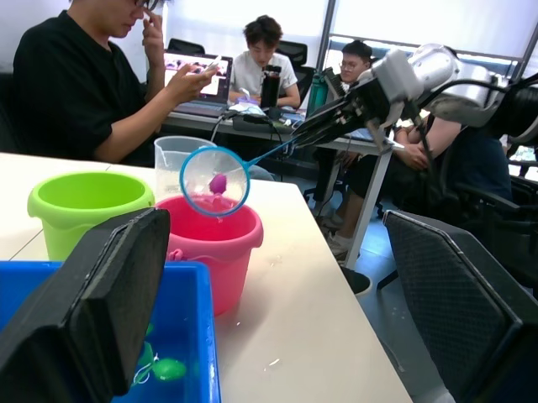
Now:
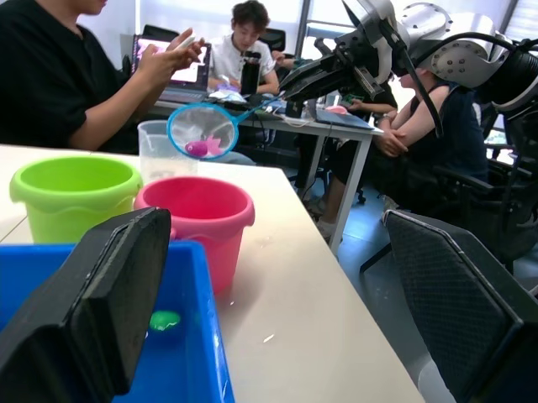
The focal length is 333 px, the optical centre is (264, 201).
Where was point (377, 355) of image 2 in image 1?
[385, 387]
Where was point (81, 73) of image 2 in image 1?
[106, 87]
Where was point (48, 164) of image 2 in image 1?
[65, 180]
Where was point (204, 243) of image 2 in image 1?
[210, 265]
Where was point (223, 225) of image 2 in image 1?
[229, 246]
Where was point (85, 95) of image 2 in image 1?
[112, 109]
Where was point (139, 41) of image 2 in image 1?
[165, 55]
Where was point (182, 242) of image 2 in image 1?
[187, 263]
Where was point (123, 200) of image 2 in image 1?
hidden
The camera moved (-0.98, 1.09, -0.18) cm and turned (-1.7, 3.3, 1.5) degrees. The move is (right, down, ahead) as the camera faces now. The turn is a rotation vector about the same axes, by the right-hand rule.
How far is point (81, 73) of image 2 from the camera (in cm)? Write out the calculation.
In image 1: (106, 87)
Lens distortion: small
Without the rotation = (106, 87) rotated by (1.7, -3.3, -1.5) degrees = (77, 77)
Parallax in x = 77 − 81 = -4 px, too small to triangulate
Depth by eye ≈ 86.9 cm
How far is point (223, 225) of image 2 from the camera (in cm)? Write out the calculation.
In image 1: (229, 246)
Lens distortion: small
Without the rotation = (229, 246) rotated by (1.7, -3.3, -1.5) degrees = (211, 237)
Parallax in x = 211 − 223 = -12 px
Pixels from centre = 211 − 264 = -53 px
Depth = (focal length × move right − pixels from centre × move ahead) ÷ parallax = (333 × (-0.98) − (-53) × (-0.18)) ÷ (-12) = (-326.34 − 9.54) ÷ (-12) = -335.88 ÷ (-12) = 28.0 cm
